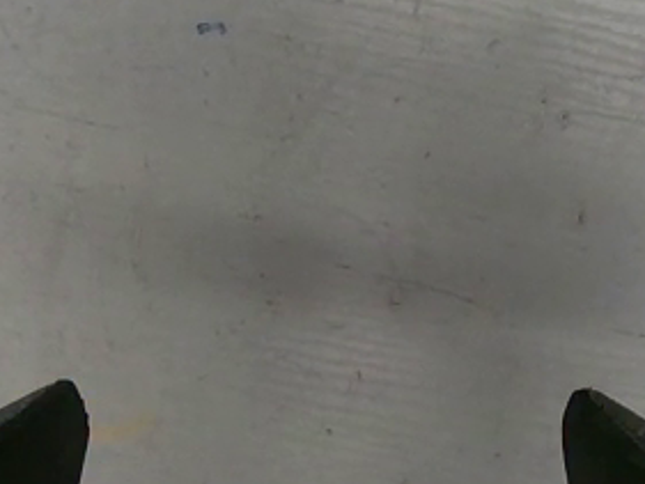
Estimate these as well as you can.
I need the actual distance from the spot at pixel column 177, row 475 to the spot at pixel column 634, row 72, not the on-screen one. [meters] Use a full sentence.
The 3D distance between the spot at pixel column 177, row 475 and the spot at pixel column 634, row 72 comes to 0.152 m.
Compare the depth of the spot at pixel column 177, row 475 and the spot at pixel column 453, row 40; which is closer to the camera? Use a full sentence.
Depth-wise, of the spot at pixel column 177, row 475 and the spot at pixel column 453, row 40, the nearer is the spot at pixel column 453, row 40.
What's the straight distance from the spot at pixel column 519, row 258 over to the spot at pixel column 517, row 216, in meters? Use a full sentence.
The real-world distance between the spot at pixel column 519, row 258 and the spot at pixel column 517, row 216 is approximately 0.010 m.
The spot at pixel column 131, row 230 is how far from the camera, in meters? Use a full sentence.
The estimated depth of the spot at pixel column 131, row 230 from the camera is 0.228 m.
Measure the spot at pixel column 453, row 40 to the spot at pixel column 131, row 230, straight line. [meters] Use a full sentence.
Taking depth into account, the spot at pixel column 453, row 40 and the spot at pixel column 131, row 230 are 0.091 m apart.
